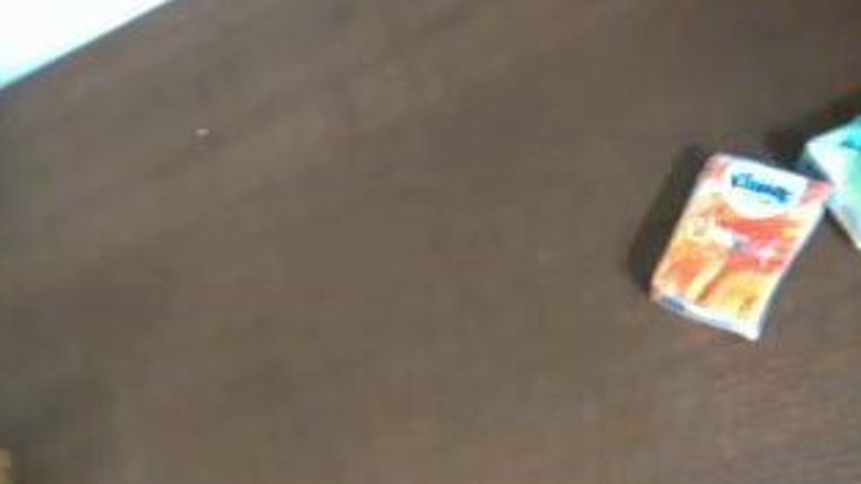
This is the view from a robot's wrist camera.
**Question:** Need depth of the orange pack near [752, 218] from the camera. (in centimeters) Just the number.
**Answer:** 40.2

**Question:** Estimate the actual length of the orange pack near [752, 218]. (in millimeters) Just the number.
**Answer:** 77

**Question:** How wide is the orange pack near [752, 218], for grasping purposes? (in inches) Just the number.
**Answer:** 2.0

